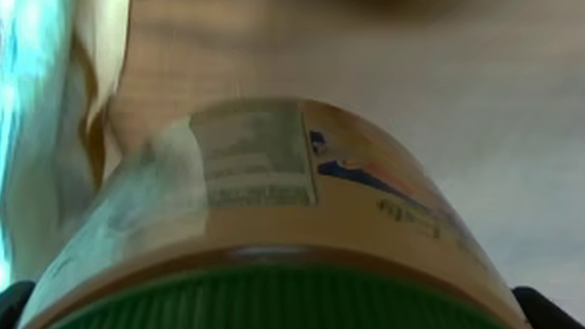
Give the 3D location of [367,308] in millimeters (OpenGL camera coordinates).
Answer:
(7, -13, -62)

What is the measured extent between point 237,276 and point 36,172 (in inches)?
5.11

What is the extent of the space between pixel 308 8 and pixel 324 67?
0.017m

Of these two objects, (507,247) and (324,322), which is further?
(507,247)

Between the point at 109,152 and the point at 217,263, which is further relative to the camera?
the point at 109,152

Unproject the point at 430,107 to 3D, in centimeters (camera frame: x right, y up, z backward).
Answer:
(3.7, 1.5, -17.0)

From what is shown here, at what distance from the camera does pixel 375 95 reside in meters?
0.173

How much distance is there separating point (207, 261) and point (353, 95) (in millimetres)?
116

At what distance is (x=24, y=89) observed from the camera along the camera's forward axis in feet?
0.524

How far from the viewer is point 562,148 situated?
164 mm

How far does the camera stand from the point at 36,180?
17.6cm

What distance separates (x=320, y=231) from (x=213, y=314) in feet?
0.050

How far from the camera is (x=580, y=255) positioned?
0.179 metres

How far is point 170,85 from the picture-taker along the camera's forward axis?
193 millimetres

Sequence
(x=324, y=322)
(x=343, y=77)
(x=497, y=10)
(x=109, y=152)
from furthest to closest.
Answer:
(x=109, y=152) → (x=343, y=77) → (x=497, y=10) → (x=324, y=322)

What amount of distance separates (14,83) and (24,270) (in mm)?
50

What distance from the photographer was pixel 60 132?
0.599 feet

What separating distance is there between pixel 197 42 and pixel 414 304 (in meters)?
0.133

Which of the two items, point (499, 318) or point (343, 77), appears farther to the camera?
point (343, 77)

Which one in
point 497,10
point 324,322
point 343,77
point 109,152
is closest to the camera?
point 324,322

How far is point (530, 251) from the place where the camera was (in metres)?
0.184

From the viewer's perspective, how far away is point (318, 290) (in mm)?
62

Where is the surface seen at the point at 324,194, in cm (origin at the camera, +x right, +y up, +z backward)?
(0.4, -0.3, -7.7)
